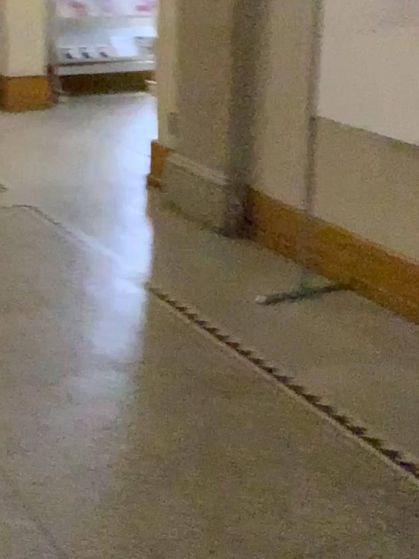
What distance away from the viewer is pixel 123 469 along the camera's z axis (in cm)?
302

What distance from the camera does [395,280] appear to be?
13.7ft

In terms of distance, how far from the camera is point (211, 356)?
12.4 ft

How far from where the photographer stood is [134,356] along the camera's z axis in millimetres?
3748

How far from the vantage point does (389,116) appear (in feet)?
12.0

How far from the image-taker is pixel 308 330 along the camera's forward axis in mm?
4029

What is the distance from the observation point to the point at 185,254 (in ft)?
15.7

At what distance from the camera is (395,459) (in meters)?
3.14
